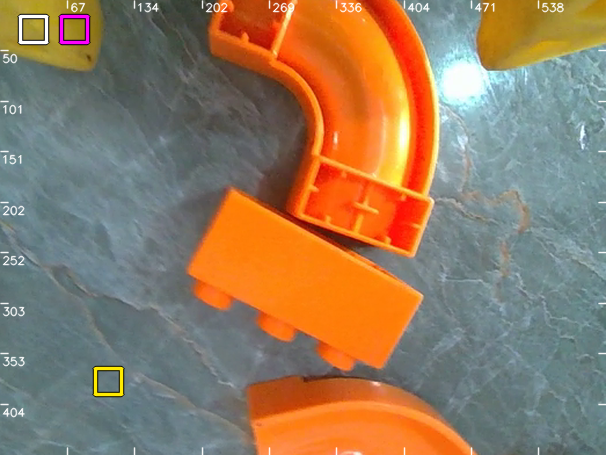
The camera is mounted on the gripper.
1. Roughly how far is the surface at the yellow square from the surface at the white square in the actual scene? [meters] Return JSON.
{"estimate_m": 0.091}
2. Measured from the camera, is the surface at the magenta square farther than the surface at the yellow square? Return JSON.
{"estimate": false}
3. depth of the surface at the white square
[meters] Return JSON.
{"estimate_m": 0.070}
